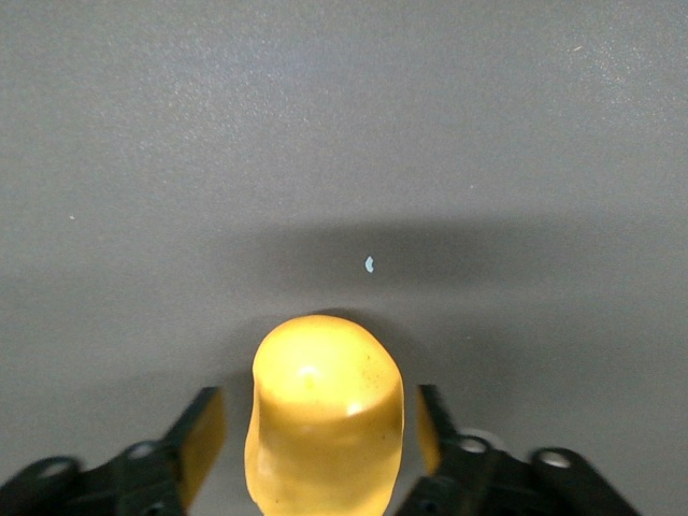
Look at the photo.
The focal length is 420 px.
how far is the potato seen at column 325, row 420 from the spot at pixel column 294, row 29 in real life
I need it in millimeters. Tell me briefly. I get 142 millimeters.
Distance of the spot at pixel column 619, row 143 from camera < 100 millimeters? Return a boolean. False
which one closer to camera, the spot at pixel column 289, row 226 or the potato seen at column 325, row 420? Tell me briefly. I'd say the potato seen at column 325, row 420.
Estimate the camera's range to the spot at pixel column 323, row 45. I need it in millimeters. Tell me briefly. 157 millimeters from the camera.
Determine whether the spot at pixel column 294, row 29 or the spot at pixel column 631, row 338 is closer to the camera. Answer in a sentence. The closer one is the spot at pixel column 294, row 29.
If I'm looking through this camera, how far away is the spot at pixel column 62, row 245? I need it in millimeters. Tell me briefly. It's 167 millimeters away.
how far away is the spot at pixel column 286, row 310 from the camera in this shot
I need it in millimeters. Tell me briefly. About 176 millimeters from the camera.
